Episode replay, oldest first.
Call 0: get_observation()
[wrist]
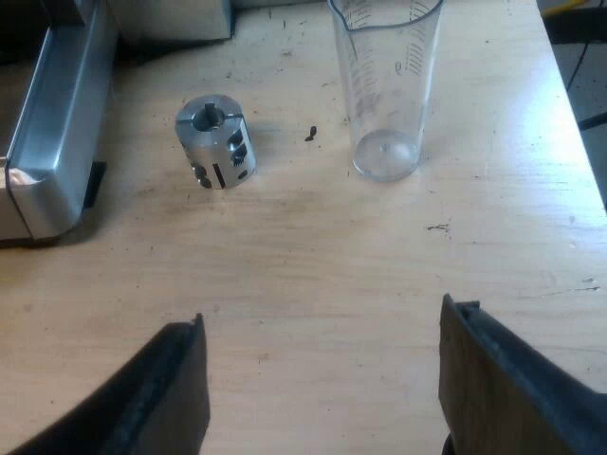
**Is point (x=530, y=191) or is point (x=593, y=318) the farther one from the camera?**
point (x=530, y=191)

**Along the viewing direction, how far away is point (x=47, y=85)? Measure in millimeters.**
345

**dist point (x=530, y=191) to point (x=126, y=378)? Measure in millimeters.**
299

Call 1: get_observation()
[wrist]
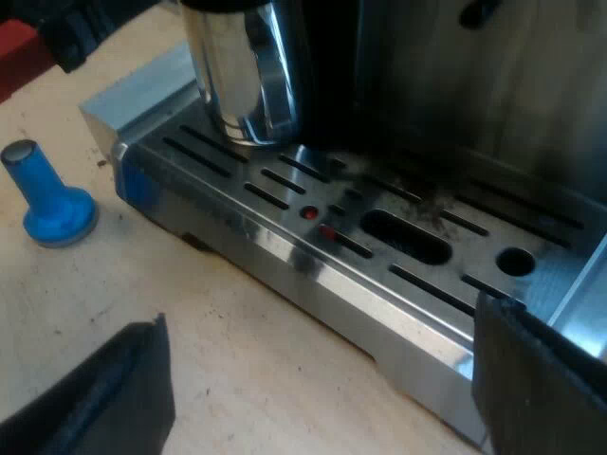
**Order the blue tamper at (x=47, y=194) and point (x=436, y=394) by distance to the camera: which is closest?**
point (x=436, y=394)

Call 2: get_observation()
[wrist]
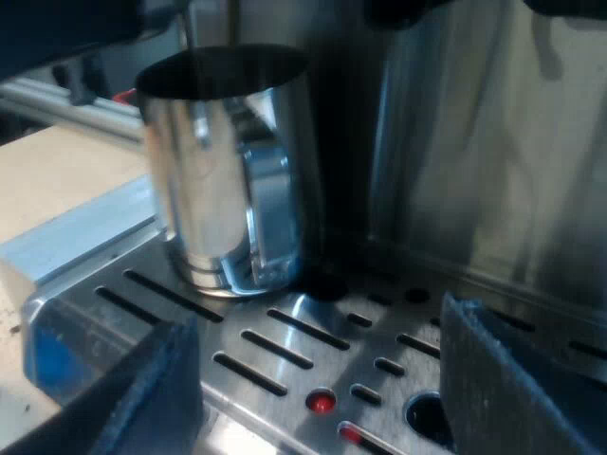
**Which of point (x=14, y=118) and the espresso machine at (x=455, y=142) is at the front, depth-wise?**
espresso machine at (x=455, y=142)

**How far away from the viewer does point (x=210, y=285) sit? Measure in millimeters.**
258

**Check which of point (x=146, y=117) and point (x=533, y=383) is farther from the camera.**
point (x=146, y=117)

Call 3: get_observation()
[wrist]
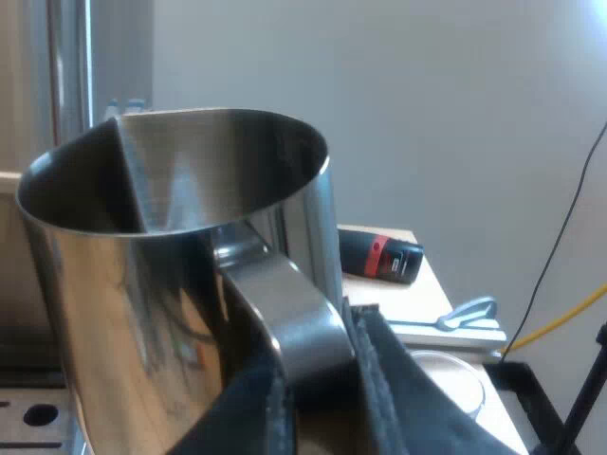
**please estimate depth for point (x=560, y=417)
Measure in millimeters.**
1529

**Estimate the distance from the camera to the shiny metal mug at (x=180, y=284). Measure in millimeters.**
114

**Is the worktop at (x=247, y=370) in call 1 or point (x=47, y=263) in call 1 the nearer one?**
worktop at (x=247, y=370) in call 1

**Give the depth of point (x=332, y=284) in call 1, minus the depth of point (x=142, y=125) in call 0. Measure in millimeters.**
-89

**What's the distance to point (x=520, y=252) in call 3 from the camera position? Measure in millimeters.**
1335

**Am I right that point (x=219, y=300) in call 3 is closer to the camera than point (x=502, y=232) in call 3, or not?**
Yes

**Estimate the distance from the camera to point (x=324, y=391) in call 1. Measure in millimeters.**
327

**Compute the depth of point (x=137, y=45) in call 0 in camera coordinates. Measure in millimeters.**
436

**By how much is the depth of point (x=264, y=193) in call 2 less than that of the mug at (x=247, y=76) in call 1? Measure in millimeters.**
108

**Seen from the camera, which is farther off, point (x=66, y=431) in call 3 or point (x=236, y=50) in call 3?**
point (x=236, y=50) in call 3

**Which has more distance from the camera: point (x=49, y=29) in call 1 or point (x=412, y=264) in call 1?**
point (x=412, y=264) in call 1

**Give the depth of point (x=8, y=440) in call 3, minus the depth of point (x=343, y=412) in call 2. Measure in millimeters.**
127

